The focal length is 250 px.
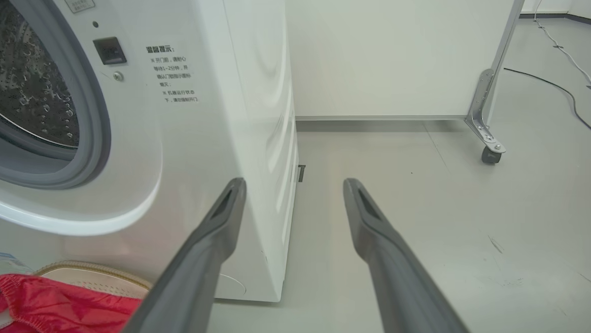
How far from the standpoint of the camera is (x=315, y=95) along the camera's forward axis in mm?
888

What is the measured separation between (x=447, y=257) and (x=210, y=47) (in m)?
0.617

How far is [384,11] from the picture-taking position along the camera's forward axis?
0.724 meters

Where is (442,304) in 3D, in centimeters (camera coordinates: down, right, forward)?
(3.3, 3.5, 5.9)

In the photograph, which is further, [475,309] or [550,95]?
[550,95]

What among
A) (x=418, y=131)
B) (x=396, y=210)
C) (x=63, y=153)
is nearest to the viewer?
(x=63, y=153)

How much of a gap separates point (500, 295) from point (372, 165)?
1.509ft

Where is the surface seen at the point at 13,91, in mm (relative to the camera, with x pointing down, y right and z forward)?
(-156, -577, 464)

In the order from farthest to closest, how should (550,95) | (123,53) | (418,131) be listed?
(550,95) → (418,131) → (123,53)

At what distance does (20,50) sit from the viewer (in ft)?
1.588

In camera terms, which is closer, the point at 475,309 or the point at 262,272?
the point at 262,272

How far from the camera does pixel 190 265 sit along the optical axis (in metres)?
0.067

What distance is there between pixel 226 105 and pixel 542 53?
7.373 ft

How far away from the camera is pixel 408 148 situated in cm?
88.4

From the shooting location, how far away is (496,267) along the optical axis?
530 mm

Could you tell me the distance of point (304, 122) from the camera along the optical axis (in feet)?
3.598

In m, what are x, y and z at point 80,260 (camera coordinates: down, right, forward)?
(0.170, -0.393, 0.416)

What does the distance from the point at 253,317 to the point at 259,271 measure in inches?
6.08

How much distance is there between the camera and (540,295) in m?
0.476

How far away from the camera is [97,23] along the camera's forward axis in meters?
0.195

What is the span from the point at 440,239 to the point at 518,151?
503mm

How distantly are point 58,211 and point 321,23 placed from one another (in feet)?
2.516

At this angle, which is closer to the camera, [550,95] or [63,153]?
[63,153]
